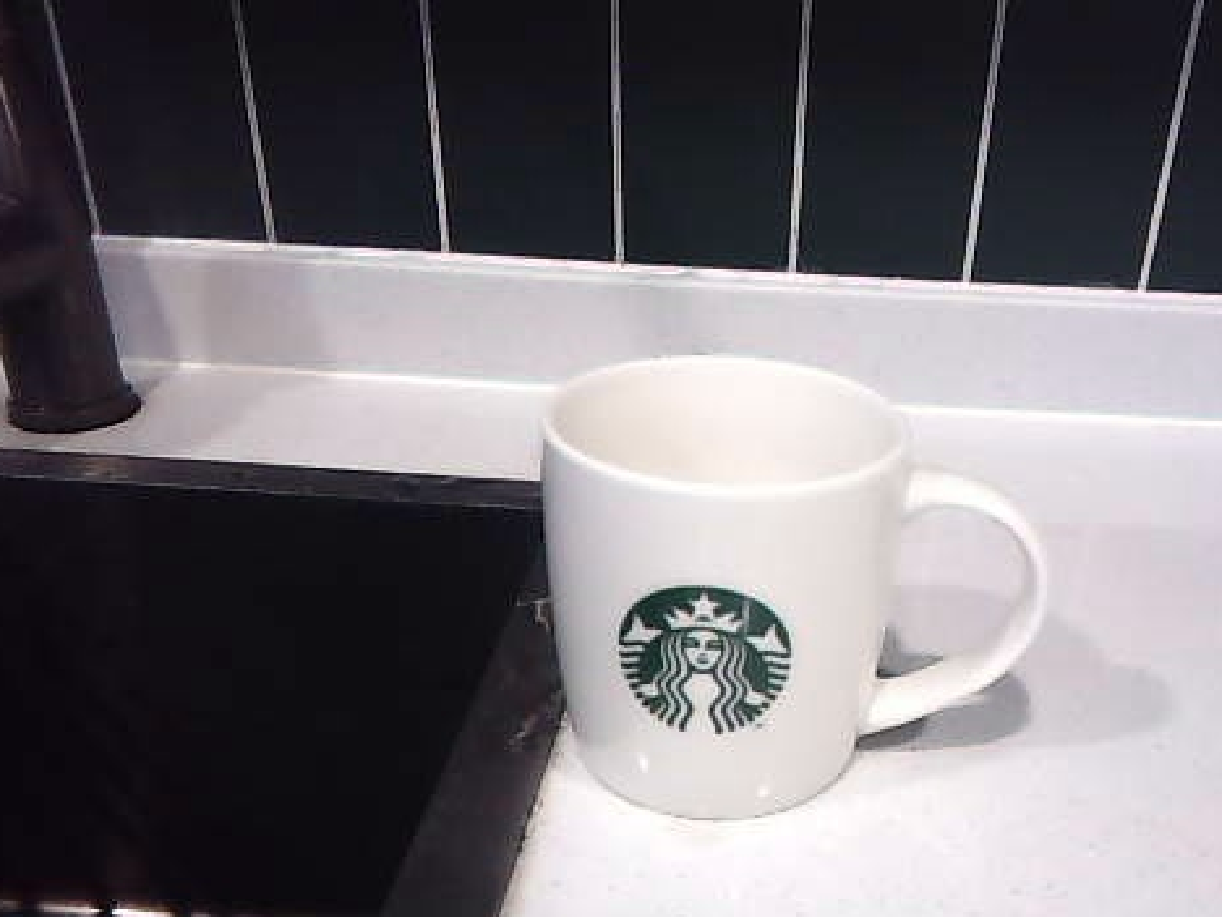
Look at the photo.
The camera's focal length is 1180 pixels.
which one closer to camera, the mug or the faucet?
the mug
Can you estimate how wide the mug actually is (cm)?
11.8 centimeters
